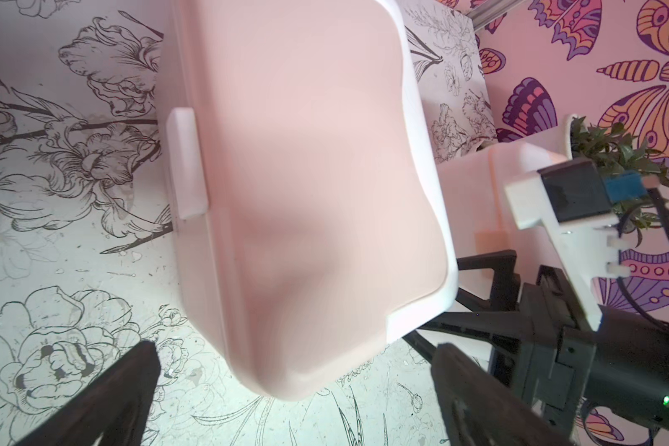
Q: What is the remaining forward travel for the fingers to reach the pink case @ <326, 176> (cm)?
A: 6.2
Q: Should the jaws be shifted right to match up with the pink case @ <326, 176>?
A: Yep
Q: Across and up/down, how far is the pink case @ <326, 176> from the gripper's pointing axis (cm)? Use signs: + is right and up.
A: [1.3, 3.6]
